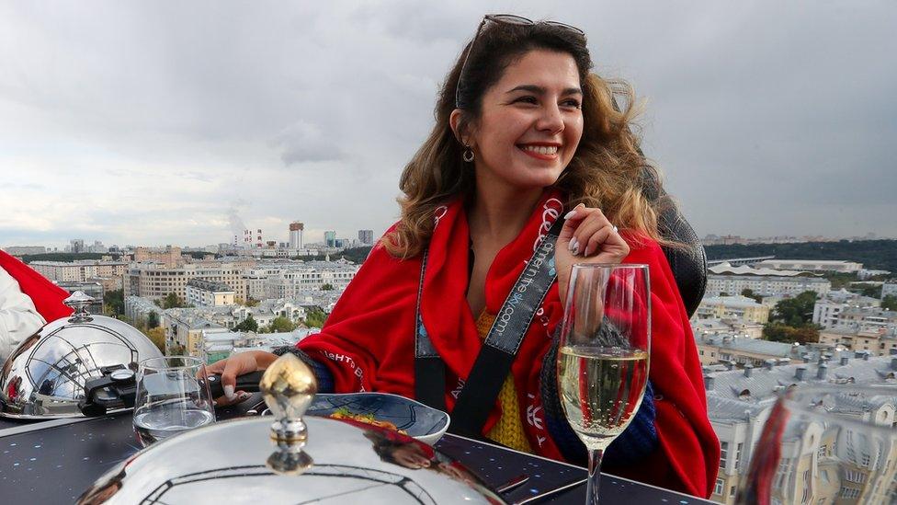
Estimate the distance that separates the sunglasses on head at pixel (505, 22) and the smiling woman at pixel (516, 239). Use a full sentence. From the sunglasses on head at pixel (505, 22) to the smiling woman at pixel (516, 239) it is 12.4 in.
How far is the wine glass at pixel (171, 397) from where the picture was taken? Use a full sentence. The wine glass at pixel (171, 397) lies at roughly 25.5 in from the camera.
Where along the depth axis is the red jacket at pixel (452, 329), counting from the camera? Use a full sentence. The camera is separated from the red jacket at pixel (452, 329) by 39.1 in.
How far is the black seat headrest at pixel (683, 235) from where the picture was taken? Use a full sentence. In camera coordinates, the black seat headrest at pixel (683, 235) has a depth of 37.2 in.
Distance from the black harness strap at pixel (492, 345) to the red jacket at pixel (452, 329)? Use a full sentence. Going straight from the red jacket at pixel (452, 329) to the black harness strap at pixel (492, 345) covers 3.7 in.
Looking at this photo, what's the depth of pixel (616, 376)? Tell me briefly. Pixel (616, 376) lies at roughly 21.7 in from the camera.
